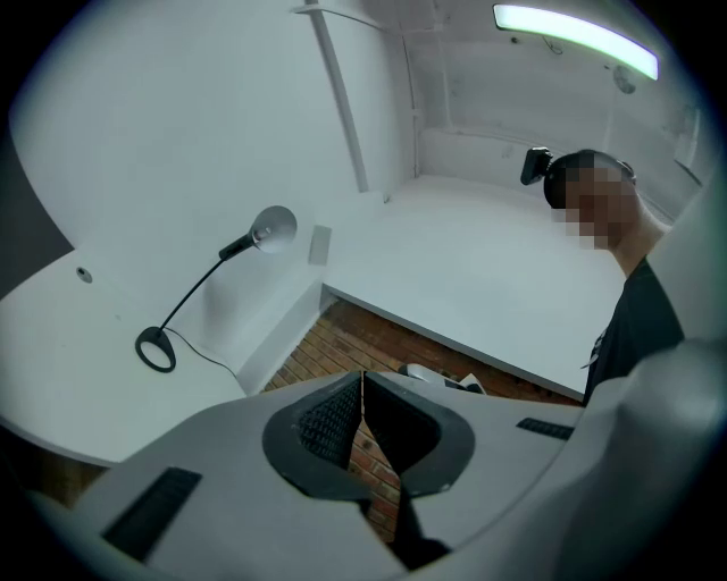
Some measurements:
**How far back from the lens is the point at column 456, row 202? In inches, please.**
42.2

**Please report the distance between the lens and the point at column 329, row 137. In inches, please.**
28.0

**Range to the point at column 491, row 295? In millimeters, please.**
606

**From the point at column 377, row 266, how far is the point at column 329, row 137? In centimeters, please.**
72.8

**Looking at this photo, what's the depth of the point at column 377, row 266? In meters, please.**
0.846

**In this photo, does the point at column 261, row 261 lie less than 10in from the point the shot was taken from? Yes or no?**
no

